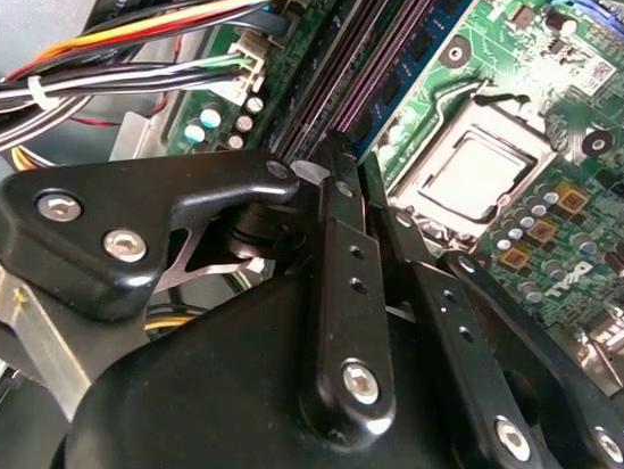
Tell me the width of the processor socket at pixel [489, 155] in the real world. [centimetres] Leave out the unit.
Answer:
5.6
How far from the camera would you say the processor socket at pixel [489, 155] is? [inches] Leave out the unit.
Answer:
7.2
